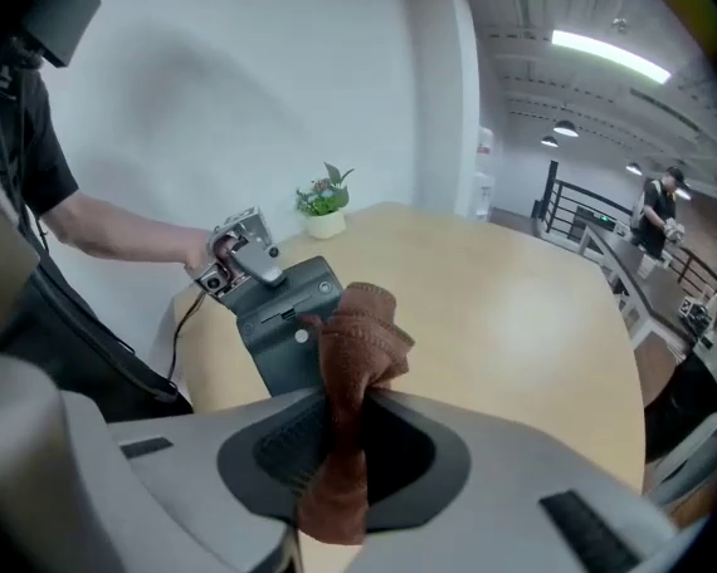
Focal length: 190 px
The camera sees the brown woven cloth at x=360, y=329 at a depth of 10.1 cm.
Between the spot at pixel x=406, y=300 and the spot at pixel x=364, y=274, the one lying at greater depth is the spot at pixel x=364, y=274.
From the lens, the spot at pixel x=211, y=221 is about 44.3 cm away.
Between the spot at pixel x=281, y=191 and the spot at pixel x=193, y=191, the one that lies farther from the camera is the spot at pixel x=281, y=191.
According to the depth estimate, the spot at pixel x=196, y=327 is 31.8 cm from the camera.
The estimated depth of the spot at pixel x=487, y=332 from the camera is 27.7 cm.
